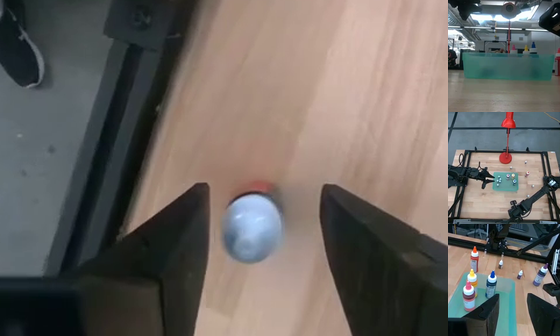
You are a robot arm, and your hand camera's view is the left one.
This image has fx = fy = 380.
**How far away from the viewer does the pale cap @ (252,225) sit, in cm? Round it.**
10

